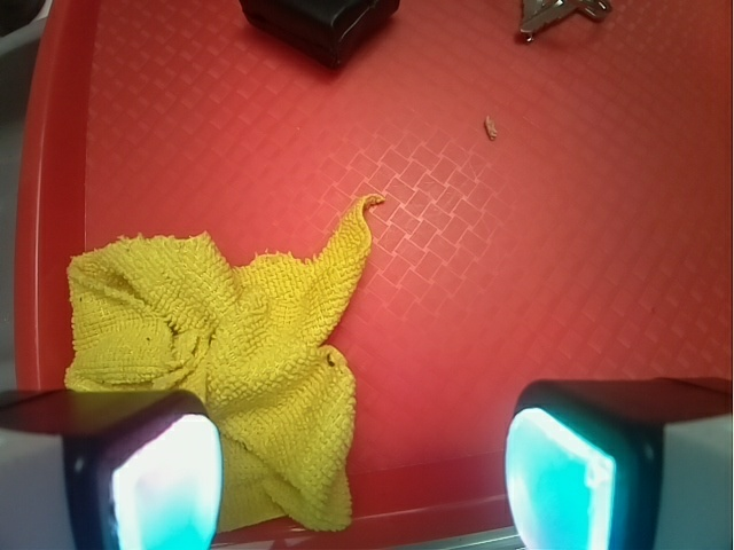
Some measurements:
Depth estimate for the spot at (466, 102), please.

15.7 cm

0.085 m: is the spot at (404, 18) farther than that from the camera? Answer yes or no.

yes

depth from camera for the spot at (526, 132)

15.5 cm

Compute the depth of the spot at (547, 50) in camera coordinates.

16.0 cm

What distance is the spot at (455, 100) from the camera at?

15.8 cm

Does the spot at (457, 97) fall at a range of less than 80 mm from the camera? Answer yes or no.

no

